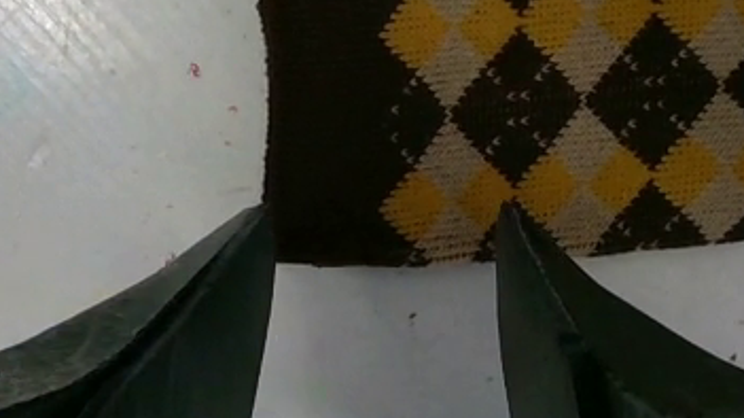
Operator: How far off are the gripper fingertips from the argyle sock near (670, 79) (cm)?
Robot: I estimate 7.3 centimetres.
